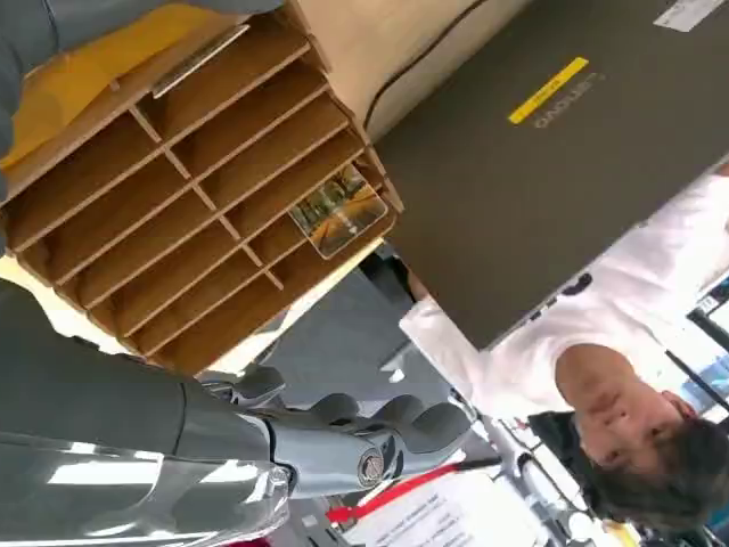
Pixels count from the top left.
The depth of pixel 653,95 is 34.5 cm.
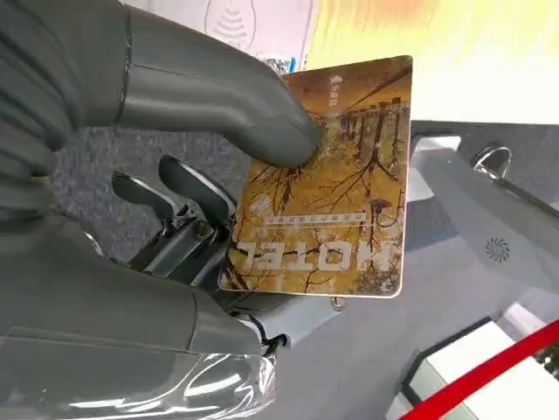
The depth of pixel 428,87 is 32.3 cm.
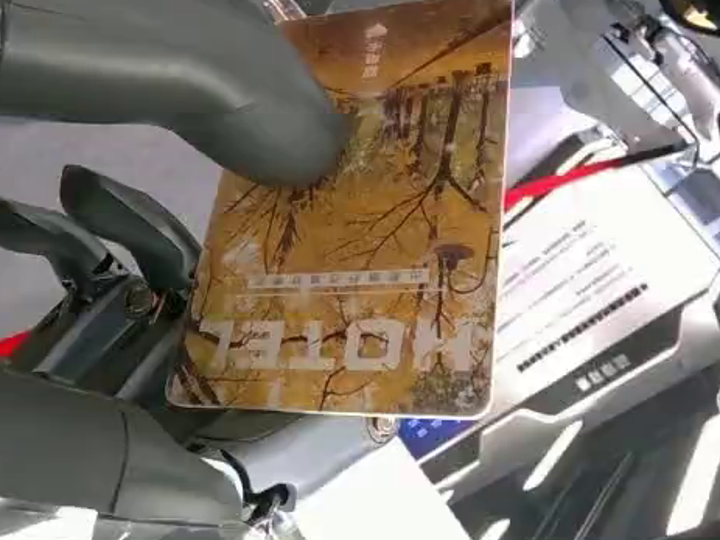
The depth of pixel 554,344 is 772.8 cm.
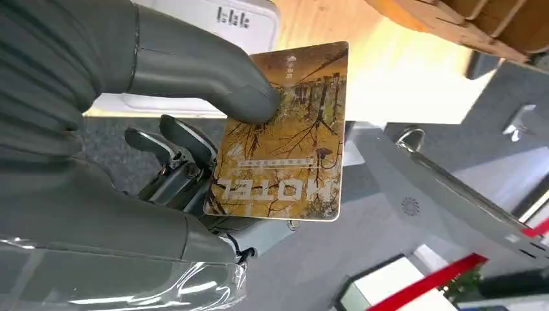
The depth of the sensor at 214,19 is 17.8 cm.
